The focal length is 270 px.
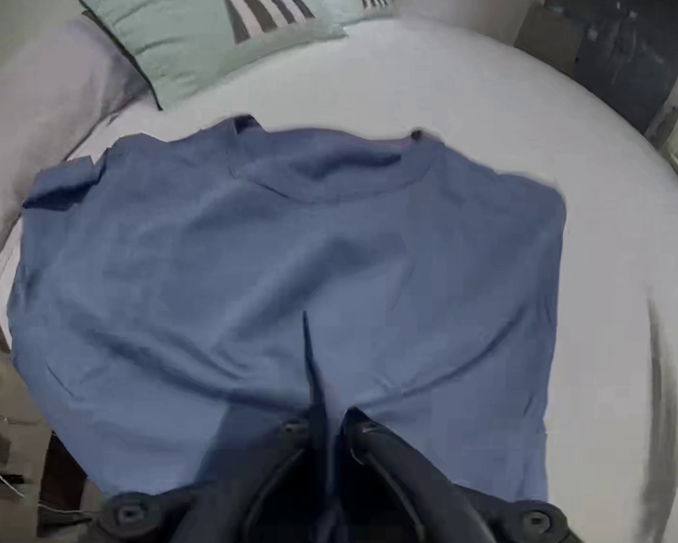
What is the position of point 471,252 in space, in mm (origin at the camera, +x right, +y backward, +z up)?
(87, -167, 14)

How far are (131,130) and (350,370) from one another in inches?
14.61

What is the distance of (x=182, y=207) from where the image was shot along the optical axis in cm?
16.1

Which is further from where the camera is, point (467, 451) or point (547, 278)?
point (547, 278)

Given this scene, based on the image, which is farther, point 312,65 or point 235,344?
point 312,65

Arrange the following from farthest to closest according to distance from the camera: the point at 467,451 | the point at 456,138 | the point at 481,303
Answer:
the point at 456,138 → the point at 481,303 → the point at 467,451

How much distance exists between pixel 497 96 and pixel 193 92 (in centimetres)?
43.6

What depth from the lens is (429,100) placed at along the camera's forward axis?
0.281 metres

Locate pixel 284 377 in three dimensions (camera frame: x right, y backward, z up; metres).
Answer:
(-0.028, -0.132, -0.055)

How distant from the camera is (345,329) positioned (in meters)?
0.145

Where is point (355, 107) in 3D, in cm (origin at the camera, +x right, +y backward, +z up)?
(1.7, -25.5, 17.2)

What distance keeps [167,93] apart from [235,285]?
30.2 centimetres

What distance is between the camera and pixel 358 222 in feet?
0.546

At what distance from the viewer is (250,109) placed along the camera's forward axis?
251mm

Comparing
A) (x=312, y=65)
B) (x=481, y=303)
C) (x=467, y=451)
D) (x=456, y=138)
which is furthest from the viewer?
(x=312, y=65)

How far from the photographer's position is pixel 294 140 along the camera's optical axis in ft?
0.627

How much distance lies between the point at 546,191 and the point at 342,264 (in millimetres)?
212

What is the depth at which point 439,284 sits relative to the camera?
0.158 m

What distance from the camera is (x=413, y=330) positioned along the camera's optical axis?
5.79 inches

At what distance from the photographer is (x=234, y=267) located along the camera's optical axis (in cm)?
15.1

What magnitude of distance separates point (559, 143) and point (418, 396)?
0.405 m

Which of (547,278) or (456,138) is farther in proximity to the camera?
(456,138)

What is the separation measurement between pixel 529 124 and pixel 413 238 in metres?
0.319
